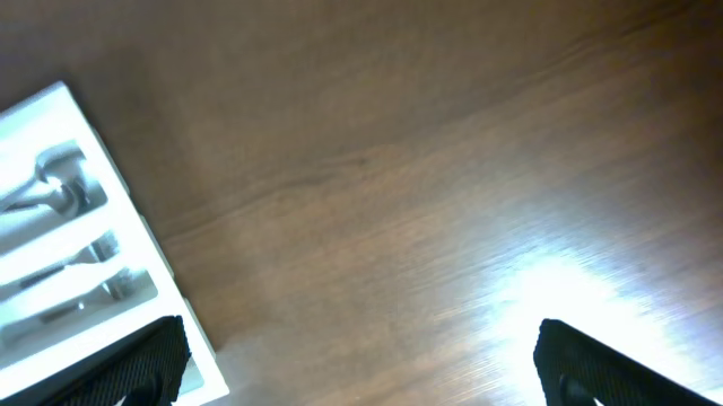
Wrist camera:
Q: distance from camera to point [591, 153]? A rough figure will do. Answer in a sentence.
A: It's roughly 370 mm from the lens.
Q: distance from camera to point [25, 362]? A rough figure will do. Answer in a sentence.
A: It's roughly 373 mm from the lens.
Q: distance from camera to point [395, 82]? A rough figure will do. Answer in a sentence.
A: It's roughly 371 mm from the lens.
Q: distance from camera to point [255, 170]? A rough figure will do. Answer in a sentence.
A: It's roughly 388 mm from the lens.
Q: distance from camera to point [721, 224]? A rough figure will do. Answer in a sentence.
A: It's roughly 372 mm from the lens.
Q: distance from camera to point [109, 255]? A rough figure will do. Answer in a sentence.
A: It's roughly 404 mm from the lens.
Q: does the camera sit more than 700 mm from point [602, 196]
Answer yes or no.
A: no
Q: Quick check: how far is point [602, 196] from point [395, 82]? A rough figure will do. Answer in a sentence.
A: It's about 243 mm.
